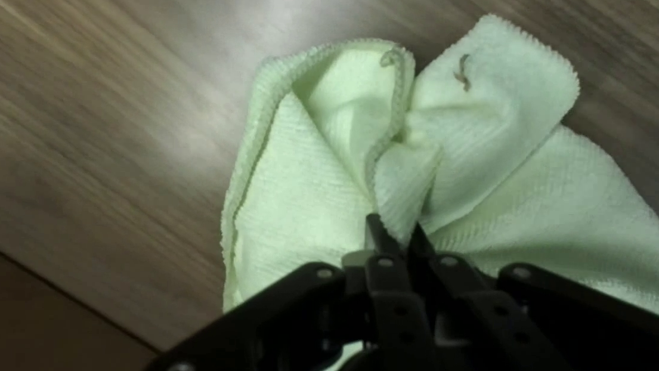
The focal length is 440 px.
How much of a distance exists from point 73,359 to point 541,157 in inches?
10.35

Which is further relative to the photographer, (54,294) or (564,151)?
(54,294)

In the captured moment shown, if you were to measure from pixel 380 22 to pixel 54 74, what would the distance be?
18.2 centimetres

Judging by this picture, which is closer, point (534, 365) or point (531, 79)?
point (534, 365)

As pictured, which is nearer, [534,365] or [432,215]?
[534,365]

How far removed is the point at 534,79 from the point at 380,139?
0.059 metres

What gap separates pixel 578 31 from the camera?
0.182m

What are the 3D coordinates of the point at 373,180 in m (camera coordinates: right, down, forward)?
(0.015, -0.002, 0.153)

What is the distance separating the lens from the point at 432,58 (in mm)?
197

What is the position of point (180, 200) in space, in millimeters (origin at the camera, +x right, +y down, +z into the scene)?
(-86, 8, 248)

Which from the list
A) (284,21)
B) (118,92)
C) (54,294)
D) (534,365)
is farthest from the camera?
(54,294)

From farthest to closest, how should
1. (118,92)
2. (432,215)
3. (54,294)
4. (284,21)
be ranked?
(54,294), (118,92), (284,21), (432,215)

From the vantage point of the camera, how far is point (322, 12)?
0.201 meters

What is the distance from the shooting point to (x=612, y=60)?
182mm

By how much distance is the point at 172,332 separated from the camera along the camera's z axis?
27.5 cm

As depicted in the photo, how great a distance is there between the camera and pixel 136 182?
25.0 centimetres

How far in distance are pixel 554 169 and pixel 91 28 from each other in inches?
9.11

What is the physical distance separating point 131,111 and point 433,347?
211mm

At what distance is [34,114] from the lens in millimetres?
250

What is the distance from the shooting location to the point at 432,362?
81 millimetres

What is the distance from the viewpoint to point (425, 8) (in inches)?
7.53

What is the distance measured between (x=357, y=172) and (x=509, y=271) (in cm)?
6.1

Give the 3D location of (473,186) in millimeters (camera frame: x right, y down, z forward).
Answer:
(51, 1, 157)
